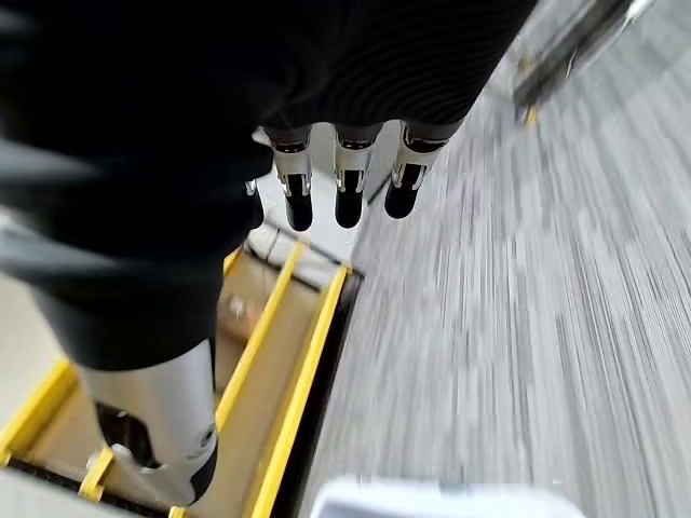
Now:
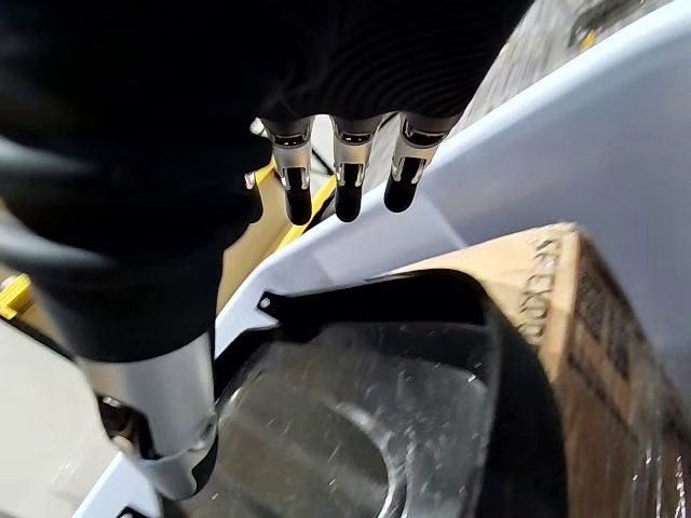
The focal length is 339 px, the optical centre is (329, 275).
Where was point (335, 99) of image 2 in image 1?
on the gripper
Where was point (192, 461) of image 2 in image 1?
on the gripper
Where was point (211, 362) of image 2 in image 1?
on the gripper
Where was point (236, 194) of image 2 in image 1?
on the gripper
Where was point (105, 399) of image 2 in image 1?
on the gripper
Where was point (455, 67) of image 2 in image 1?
on the gripper
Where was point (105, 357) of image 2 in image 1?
on the gripper
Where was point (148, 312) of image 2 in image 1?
on the gripper
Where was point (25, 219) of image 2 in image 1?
on the gripper
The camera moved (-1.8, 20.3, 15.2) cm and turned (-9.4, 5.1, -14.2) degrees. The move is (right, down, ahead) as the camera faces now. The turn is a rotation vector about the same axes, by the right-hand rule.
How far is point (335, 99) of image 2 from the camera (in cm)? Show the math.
In image 1: it moves with the camera, so can't triangulate
Depth ≈ 7.8 cm
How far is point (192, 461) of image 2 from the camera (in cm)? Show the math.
In image 1: it moves with the camera, so can't triangulate
Depth ≈ 9.3 cm
